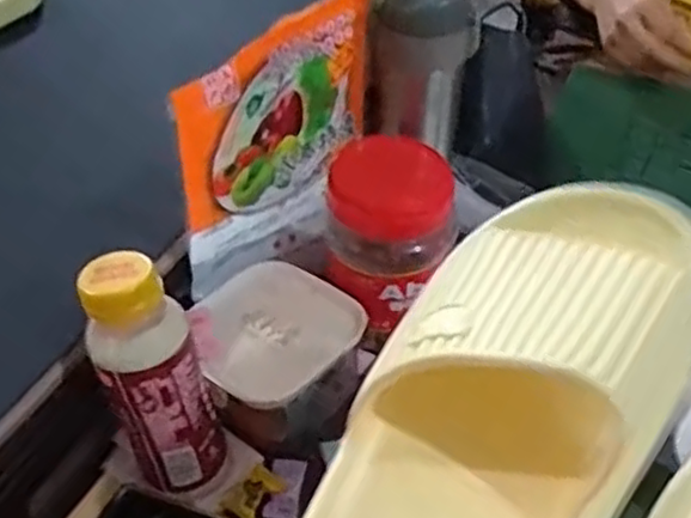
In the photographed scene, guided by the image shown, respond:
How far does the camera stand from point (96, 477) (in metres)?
0.52

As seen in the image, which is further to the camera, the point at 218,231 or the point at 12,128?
the point at 12,128

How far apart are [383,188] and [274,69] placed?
0.329 ft

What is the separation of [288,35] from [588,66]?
0.55 meters

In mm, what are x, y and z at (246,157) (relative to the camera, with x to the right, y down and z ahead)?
(-62, -64, 509)

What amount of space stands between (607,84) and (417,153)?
472 millimetres

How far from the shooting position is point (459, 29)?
54.5 centimetres

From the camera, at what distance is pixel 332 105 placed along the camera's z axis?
0.56 m

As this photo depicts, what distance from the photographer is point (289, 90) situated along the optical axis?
51.8 cm

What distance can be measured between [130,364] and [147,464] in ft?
0.29

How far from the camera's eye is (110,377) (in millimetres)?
426

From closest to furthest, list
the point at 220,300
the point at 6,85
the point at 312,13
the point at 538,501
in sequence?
1. the point at 538,501
2. the point at 312,13
3. the point at 220,300
4. the point at 6,85

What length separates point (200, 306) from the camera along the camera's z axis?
1.813 ft

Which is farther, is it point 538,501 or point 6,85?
point 6,85

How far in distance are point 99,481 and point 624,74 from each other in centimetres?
71.9

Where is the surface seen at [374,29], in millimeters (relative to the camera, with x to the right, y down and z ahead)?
(20, -159, 562)

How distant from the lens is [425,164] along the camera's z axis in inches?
20.78

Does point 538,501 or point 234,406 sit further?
point 234,406

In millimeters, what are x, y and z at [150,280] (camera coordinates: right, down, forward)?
(-102, 11, 415)

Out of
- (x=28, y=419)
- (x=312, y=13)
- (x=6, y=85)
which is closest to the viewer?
(x=28, y=419)

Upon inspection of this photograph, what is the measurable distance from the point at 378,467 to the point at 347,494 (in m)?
0.01

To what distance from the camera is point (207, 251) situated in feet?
1.75

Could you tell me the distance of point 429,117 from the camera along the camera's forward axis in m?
0.60
